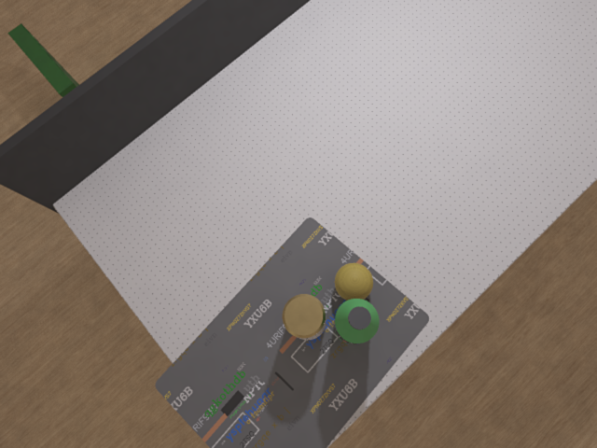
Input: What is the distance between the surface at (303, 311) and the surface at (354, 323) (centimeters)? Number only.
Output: 10.4
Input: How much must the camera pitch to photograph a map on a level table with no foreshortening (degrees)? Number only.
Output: 17
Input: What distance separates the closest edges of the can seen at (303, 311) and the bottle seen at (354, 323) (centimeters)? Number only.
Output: 1.4
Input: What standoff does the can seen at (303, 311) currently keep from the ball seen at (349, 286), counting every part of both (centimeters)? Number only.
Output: 3.7
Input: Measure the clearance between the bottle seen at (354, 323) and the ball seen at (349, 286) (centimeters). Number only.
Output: 0.6
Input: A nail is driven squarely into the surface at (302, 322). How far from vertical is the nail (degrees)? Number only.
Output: 0
